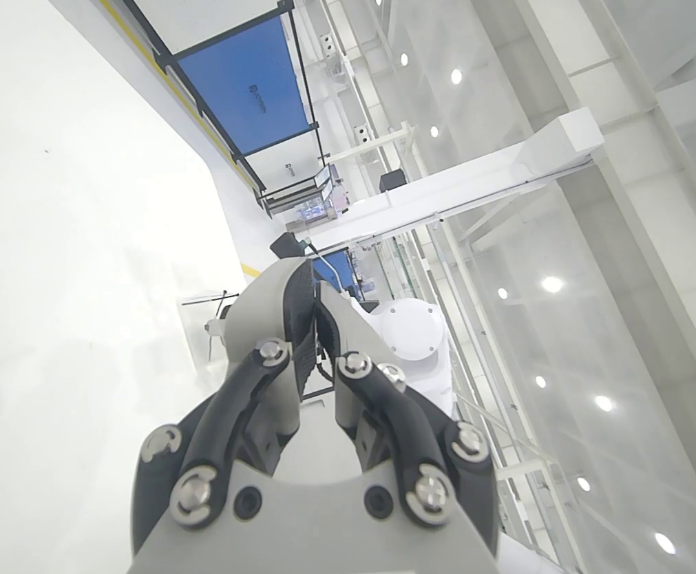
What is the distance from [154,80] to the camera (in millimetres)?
1760

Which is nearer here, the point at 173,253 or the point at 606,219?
the point at 173,253

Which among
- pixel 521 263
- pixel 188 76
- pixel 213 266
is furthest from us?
pixel 521 263

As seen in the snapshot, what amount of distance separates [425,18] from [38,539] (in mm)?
5824

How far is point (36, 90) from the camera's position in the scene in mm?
241

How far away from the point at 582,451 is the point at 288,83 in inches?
202.80

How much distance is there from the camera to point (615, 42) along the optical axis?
2.73m

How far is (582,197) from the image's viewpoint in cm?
330.7

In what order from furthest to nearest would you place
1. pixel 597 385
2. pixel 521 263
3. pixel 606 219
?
pixel 521 263 → pixel 597 385 → pixel 606 219

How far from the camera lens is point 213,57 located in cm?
196.4

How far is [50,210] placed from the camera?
228 millimetres

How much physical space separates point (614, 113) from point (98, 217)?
12.435ft

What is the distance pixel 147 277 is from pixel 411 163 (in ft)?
18.45

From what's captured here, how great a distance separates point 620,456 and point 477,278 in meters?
2.60

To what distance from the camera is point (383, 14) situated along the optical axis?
5.15m

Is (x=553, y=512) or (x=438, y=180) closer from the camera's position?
(x=438, y=180)

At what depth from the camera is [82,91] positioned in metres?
0.30

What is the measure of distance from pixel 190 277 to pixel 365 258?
5040mm

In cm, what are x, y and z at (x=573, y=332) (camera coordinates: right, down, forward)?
(247.7, 49.1, 372.6)

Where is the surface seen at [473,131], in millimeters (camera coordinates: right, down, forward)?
(1600, -2001, 4146)

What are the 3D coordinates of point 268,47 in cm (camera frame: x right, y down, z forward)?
(-54.9, -165.8, 205.7)

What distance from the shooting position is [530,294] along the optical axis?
13.715ft

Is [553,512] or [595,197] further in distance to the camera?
[553,512]
